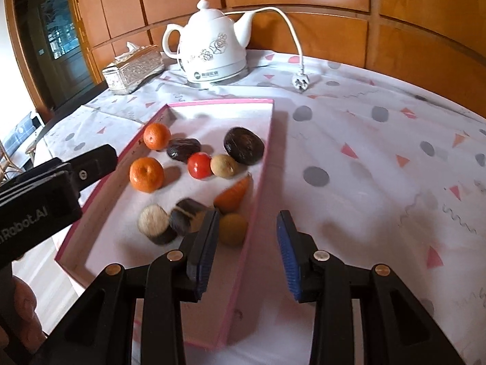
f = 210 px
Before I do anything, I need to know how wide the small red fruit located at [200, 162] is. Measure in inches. ~1.0 inches.
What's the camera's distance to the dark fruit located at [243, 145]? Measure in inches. ~9.0 inches.
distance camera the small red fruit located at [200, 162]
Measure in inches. ~8.7 inches.
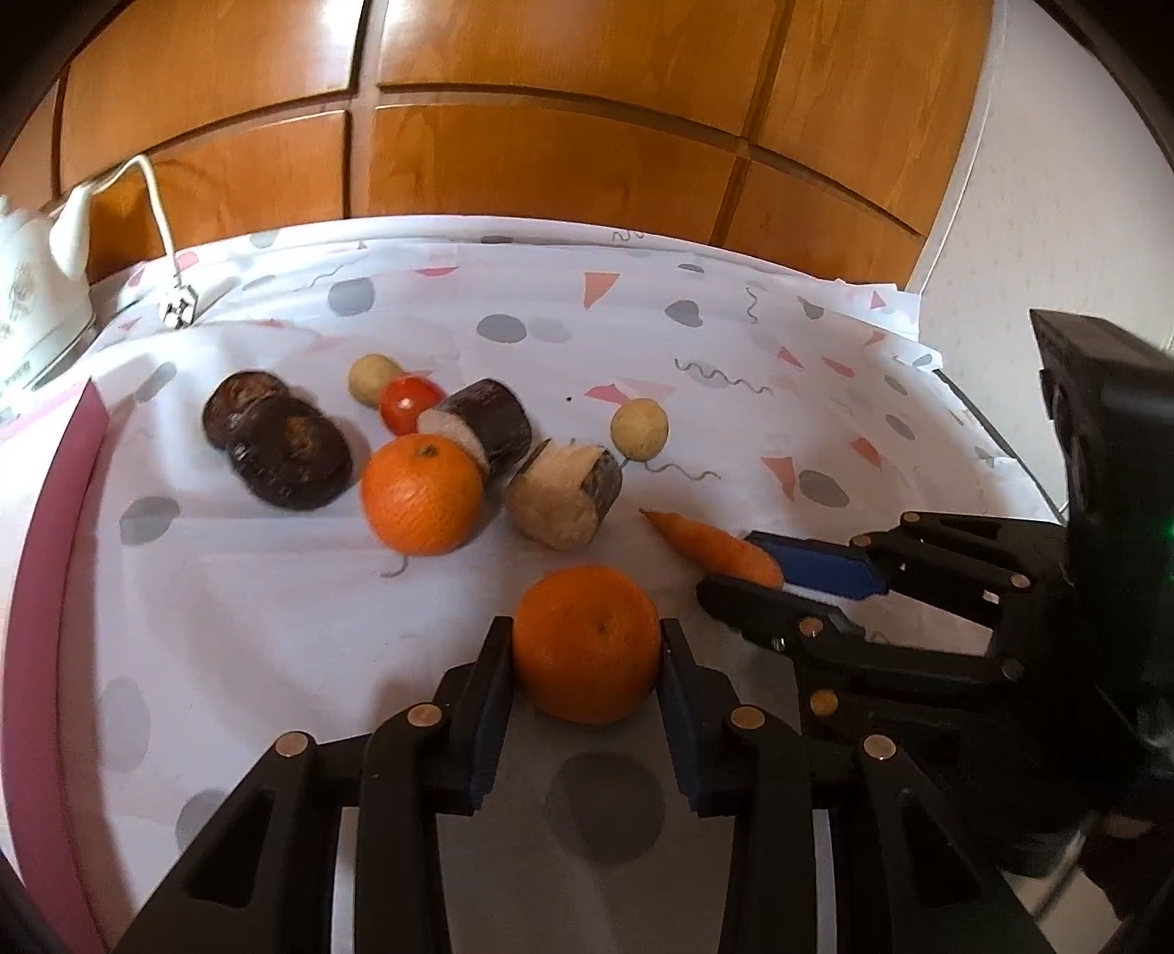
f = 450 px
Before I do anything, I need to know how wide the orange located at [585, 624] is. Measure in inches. ~1.4 inches.
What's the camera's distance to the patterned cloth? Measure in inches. ~4.1 inches.
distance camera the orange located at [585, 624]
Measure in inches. ~4.1 inches.
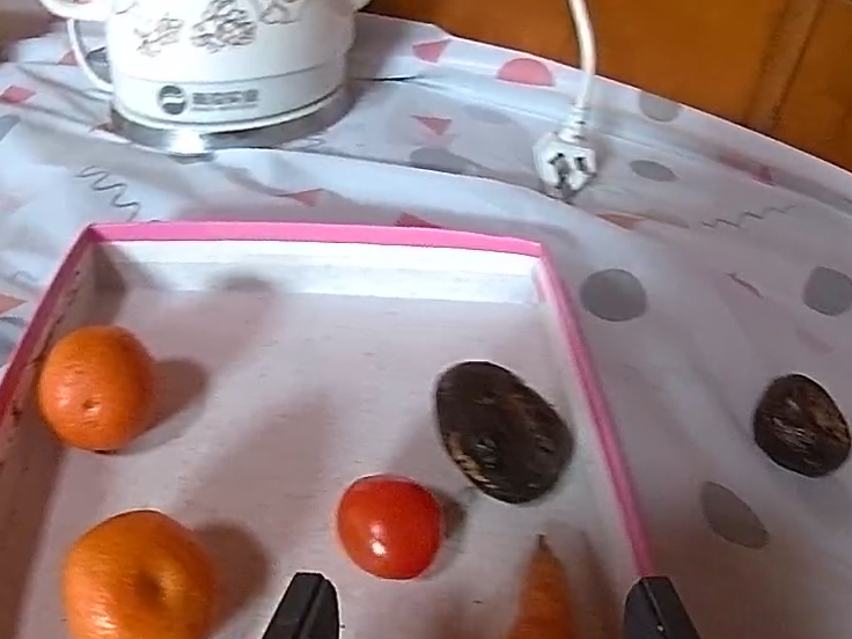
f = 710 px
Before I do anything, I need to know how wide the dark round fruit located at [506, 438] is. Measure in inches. ~1.8 inches.
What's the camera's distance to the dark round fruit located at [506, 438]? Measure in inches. ~8.1 inches.
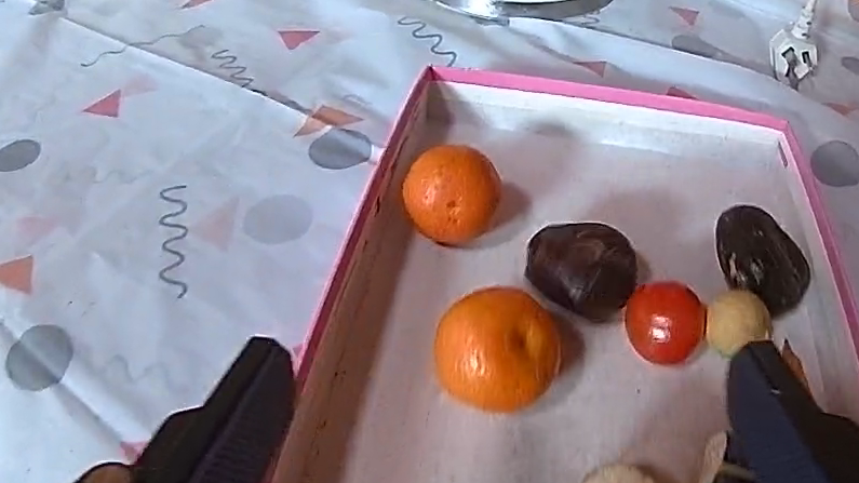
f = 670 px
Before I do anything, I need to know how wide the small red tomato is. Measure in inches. ~1.1 inches.
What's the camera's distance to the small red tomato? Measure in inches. ~8.7 inches.
